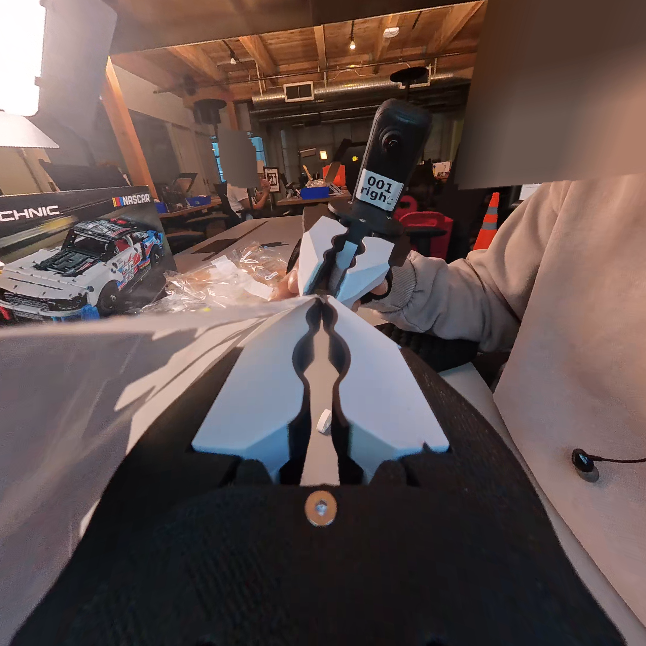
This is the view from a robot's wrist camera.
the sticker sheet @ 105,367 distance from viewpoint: 104 millimetres
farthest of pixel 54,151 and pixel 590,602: Pixel 54,151
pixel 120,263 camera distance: 577 millimetres
